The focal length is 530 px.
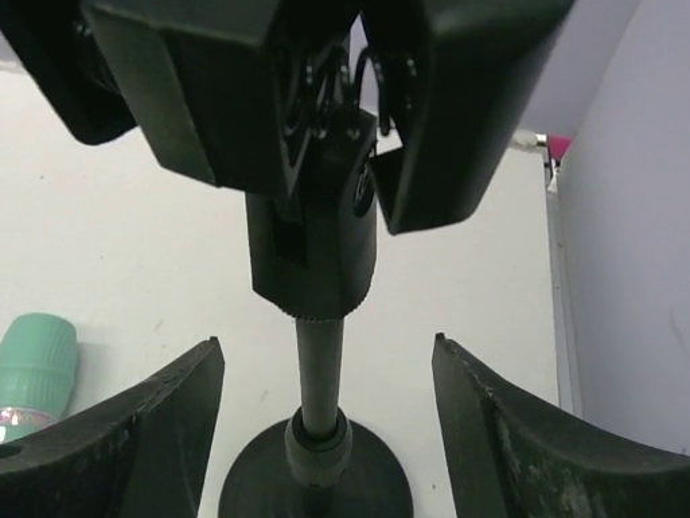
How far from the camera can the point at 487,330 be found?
37.7cm

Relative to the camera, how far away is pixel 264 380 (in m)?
0.34

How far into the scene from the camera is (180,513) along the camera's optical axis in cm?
11.0

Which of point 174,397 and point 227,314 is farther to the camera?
point 227,314

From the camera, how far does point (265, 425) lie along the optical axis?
1.070ft

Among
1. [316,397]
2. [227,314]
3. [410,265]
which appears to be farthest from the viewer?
[410,265]

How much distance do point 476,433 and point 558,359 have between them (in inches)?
11.76

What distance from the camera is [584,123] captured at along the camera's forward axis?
1.615 feet

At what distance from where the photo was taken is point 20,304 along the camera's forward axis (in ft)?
1.21

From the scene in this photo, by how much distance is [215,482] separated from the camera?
11.99 inches

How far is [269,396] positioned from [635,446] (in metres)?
0.28

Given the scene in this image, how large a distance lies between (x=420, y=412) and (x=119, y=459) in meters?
0.28

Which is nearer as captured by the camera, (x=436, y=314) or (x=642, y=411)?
(x=642, y=411)

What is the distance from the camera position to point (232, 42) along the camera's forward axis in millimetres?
44

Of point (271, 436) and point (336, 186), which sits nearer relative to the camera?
point (336, 186)

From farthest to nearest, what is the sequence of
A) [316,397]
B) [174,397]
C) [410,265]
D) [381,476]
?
[410,265]
[381,476]
[316,397]
[174,397]

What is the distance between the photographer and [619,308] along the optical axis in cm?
36.1

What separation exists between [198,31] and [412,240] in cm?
38.6

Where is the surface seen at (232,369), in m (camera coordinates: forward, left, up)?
(0.348, 0.075, -0.073)

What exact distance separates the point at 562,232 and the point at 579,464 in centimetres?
41.8

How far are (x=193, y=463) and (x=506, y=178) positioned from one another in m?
0.41

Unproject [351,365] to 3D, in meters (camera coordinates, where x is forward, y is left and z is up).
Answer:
(0.355, -0.005, -0.072)

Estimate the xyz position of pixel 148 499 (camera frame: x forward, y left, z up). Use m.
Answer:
(0.093, 0.036, -0.044)
